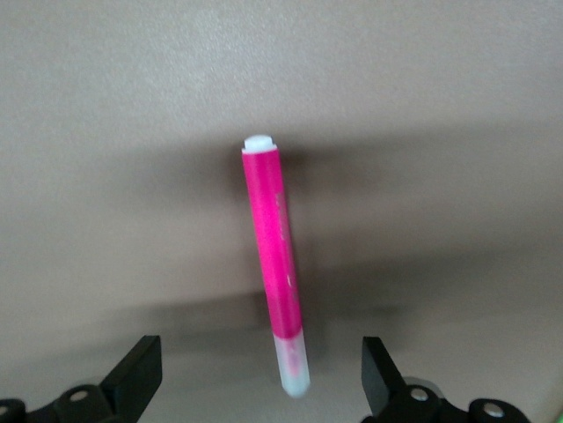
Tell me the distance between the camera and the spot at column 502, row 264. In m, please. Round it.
0.18m
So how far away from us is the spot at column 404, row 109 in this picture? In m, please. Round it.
0.15m
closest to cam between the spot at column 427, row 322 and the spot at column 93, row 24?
The spot at column 93, row 24
